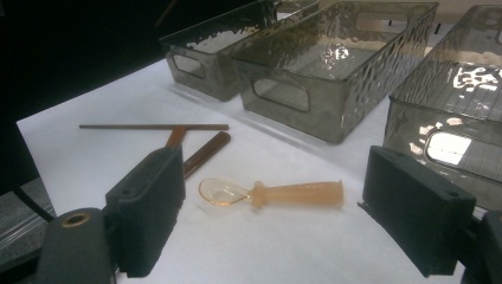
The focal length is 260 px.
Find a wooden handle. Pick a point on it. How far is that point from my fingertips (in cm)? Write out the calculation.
Where the fingertips would meet: pixel (270, 161), depth ≈ 11.2 cm
Wooden handle: pixel (323, 193), depth ≈ 22.2 cm
Ahead = object depth - fingertip depth = 22.2 - 11.2 = 11.0 cm
Right of the fingertips ≈ 5.5 cm
Down from the fingertips ≈ 3.5 cm
Straight-line distance = √(ahead² + right² + down²) = √(11.0² + 5.5² + 3.5²) = 12.8 cm
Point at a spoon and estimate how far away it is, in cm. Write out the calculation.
Position in the image: (221, 192)
Opposite edges: (199, 192), (342, 195)
Span in the image = √((342 - 199)² + (195 - 192)²) = 143 px
Physical span ≈ 13.6 cm
Depth = focal length · physical span / span in the image = 260 · 13.6 / 143 = 24.7 cm
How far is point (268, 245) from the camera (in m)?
0.206
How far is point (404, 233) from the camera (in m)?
0.076
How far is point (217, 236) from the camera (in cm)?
22.0
